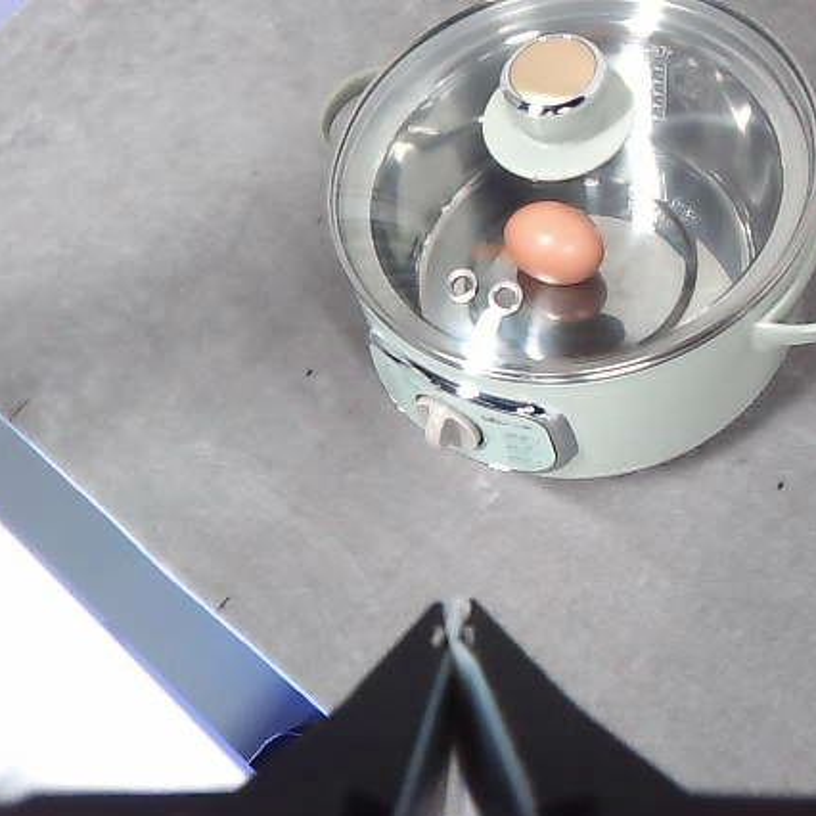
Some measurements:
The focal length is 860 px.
Operator: Is the lid near (677, 125)'s pixel column index in the image lower than the knob near (447, 430)'s?
Robot: no
Operator: To narrow the gap between the lid near (677, 125) and the egg near (552, 240) by nudging only the egg near (552, 240), which side of the egg near (552, 240) do you touch, left or right, in the camera's view?
Robot: left
